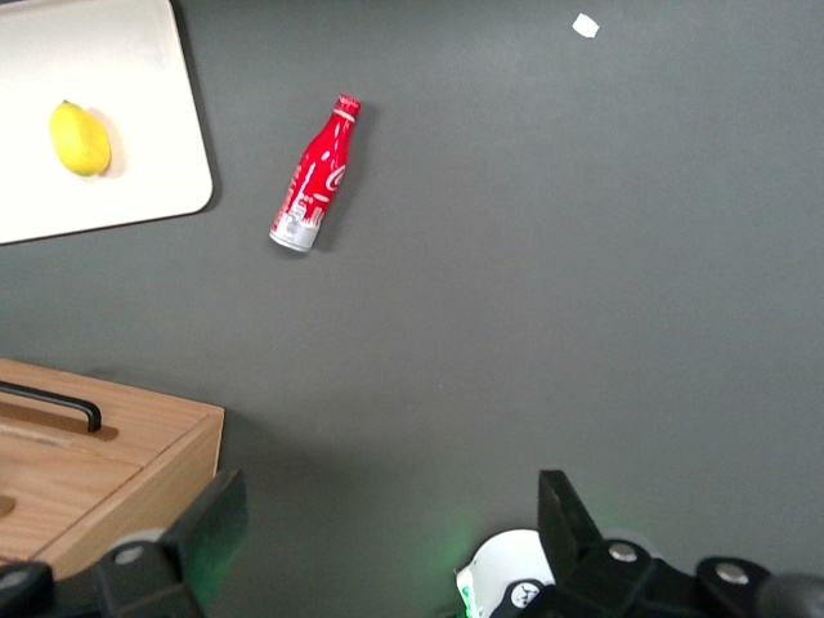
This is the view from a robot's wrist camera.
Prompt: The bottle width? Reply in plain English.
Response: roughly 51 millimeters

Prompt: how long is the thing, the bottle
Reply in plain English.
Response: Looks like 185 millimeters.

